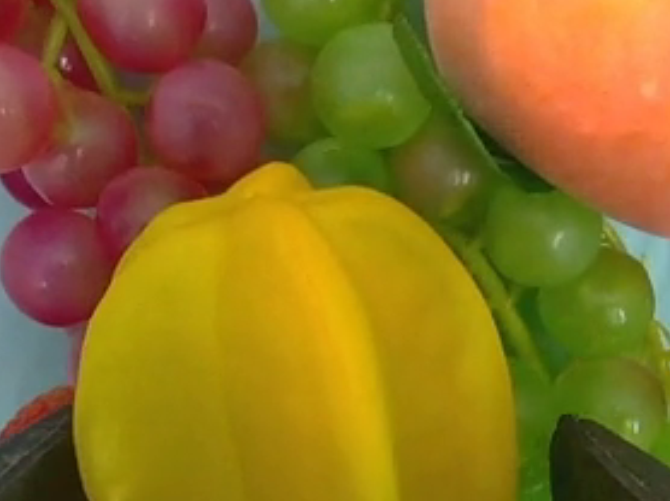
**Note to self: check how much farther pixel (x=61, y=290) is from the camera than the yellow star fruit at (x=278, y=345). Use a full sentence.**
Behind the yellow star fruit at (x=278, y=345), at a greater camera distance, sits pixel (x=61, y=290), by 4.7 cm.

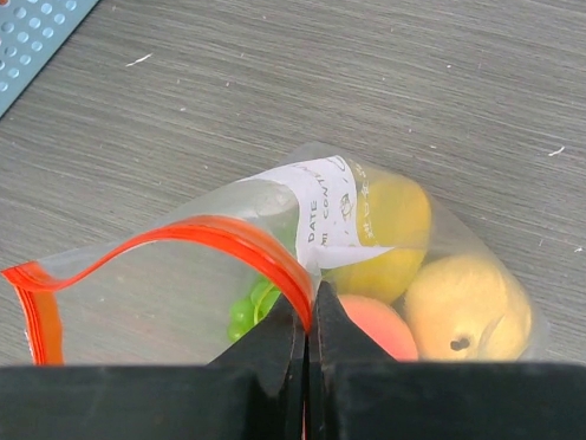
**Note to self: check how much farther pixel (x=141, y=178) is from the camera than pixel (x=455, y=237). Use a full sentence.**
Behind pixel (x=455, y=237), at a greater camera distance, sits pixel (x=141, y=178), by 6.2 cm.

